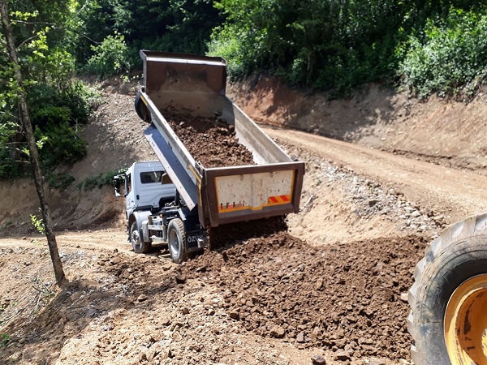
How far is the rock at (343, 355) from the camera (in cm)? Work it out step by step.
Edges: (335, 357), (350, 357)
Physical span ~ 13.2 cm
Apparent span = 350 - 335 = 15 px
Focal length ~ 460 px
Distance = focal length * physical span / apparent span = 460 * 13.2 / 15 = 404.8 cm
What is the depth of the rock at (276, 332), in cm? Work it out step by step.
Edges: (270, 331), (285, 331)
Physical span ~ 15.4 cm
Apparent span = 285 - 270 = 15 px
Distance = focal length * physical span / apparent span = 460 * 15.4 / 15 = 472.3 cm
